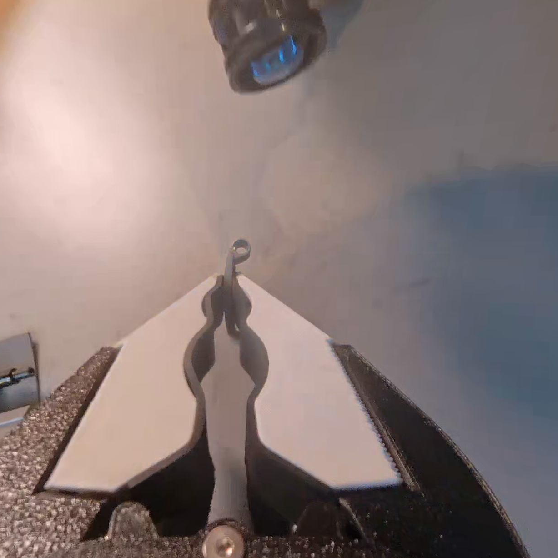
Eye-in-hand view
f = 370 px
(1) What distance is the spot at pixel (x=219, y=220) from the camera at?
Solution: ~7 in
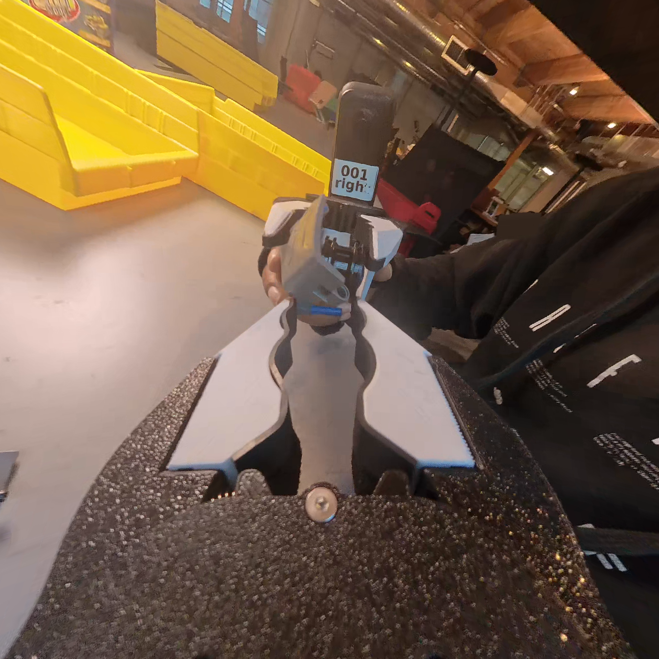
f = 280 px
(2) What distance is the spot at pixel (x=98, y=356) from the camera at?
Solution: ~7 in
